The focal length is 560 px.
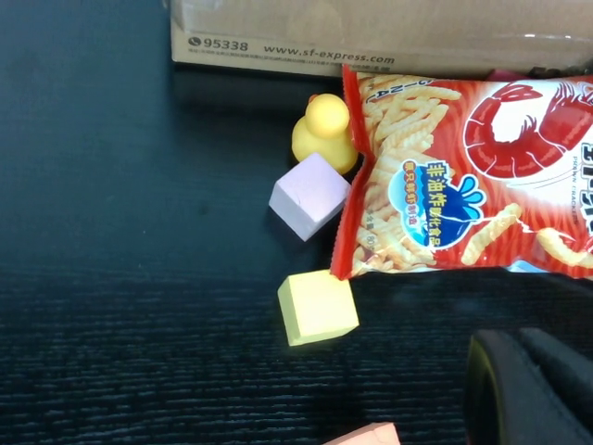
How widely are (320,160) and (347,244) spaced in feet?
0.197

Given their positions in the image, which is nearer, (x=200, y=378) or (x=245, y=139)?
(x=200, y=378)

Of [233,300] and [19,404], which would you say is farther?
[233,300]

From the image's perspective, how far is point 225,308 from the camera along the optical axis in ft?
1.111

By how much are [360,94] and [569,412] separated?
32.2 cm

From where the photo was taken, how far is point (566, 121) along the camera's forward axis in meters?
0.319

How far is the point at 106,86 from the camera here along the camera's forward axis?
38.2 centimetres

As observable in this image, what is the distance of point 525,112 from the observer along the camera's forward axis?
321mm

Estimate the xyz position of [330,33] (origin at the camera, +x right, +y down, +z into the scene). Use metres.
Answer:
(0.024, -0.128, 0.366)

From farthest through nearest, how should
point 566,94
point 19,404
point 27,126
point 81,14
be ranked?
point 81,14
point 27,126
point 566,94
point 19,404

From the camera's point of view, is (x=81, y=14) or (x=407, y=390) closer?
(x=407, y=390)

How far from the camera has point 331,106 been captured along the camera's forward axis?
361 mm

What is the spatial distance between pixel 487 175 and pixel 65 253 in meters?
0.248

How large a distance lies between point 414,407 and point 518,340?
247 millimetres

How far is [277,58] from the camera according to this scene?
1.287ft

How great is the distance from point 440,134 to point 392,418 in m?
0.168

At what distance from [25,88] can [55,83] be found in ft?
0.061

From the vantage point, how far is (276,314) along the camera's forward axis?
342 millimetres

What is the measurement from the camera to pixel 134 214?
35.1cm

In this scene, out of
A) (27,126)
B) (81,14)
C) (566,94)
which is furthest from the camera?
(81,14)

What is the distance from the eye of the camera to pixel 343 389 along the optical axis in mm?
332

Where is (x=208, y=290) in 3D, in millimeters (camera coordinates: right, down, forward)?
(-52, 37, 341)

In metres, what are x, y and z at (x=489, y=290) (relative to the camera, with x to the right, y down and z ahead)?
(0.131, 0.040, 0.374)
